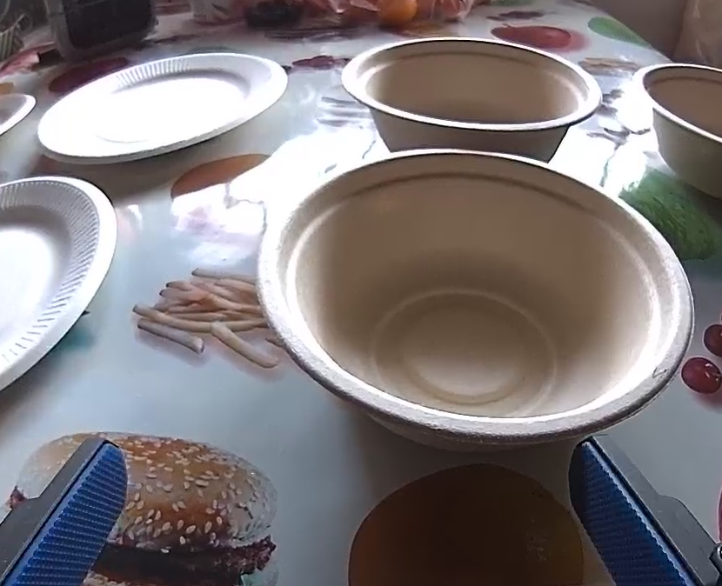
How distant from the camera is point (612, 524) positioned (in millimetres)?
89

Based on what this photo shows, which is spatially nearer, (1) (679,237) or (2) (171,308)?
(2) (171,308)

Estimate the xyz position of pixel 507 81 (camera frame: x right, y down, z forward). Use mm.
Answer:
(86, -123, 287)

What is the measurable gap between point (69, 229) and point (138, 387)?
0.11m

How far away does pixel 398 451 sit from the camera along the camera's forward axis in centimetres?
15.5

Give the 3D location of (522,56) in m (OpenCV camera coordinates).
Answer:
(0.095, -0.138, 0.281)

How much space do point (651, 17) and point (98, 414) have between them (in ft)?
2.83

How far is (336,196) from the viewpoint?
0.19 meters

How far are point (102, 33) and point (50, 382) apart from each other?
0.44 m

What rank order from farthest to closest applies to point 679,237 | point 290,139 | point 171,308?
point 290,139
point 679,237
point 171,308

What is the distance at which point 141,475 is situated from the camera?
0.15 meters

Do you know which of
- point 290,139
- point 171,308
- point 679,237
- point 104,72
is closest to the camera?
point 171,308

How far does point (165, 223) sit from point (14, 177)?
5.87 inches

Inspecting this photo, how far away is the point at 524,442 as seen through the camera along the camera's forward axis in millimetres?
109

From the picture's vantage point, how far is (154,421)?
16.4cm

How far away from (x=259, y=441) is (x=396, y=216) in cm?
9.7

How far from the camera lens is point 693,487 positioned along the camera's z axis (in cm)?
13.9

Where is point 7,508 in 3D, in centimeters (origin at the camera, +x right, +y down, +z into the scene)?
(-11.3, 7.0, 13.5)

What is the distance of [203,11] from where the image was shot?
0.53 meters

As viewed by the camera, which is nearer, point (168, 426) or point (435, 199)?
point (168, 426)

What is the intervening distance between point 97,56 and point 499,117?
1.389 ft

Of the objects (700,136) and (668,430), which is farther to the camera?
(700,136)

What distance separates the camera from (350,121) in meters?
0.32
